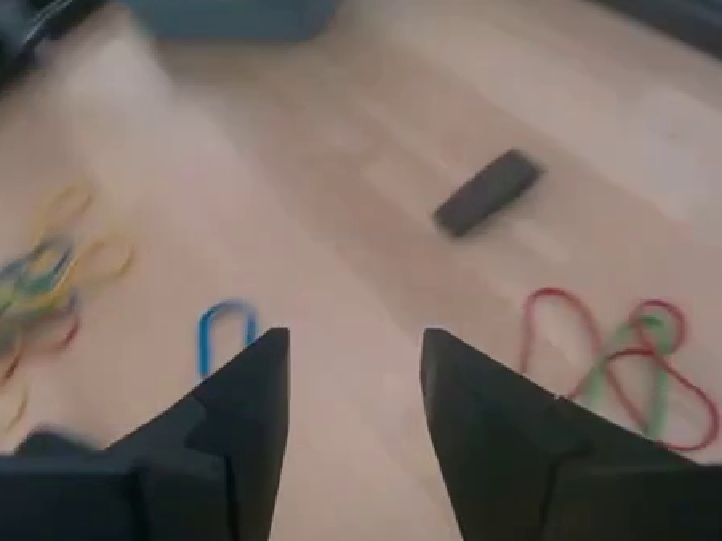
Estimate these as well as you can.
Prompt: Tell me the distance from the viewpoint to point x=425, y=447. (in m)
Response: 0.258 m or so.

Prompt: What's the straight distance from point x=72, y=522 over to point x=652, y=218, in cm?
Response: ~31.0 cm

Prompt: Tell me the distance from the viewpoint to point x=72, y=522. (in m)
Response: Close to 0.033 m.

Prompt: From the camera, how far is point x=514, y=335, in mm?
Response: Depth: 275 mm.

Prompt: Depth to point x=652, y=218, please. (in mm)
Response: About 288 mm from the camera.

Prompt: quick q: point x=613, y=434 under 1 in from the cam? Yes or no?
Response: no

